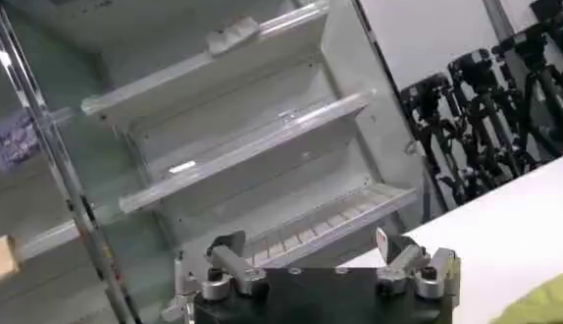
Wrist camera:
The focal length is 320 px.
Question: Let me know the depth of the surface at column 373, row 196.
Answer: 122 cm.

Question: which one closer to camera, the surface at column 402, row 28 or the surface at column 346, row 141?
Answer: It looks like the surface at column 346, row 141 is nearer.

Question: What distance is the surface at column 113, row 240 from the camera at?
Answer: That's 96 cm.

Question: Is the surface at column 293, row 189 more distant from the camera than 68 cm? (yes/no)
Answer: yes

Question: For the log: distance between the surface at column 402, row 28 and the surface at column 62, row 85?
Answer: Approximately 155 cm.

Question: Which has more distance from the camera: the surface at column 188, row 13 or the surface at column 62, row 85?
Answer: The surface at column 188, row 13 lies farther out.

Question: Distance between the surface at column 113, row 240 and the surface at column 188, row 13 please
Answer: Looks like 100 cm.

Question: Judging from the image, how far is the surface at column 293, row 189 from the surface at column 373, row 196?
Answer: It comes to 36 cm.

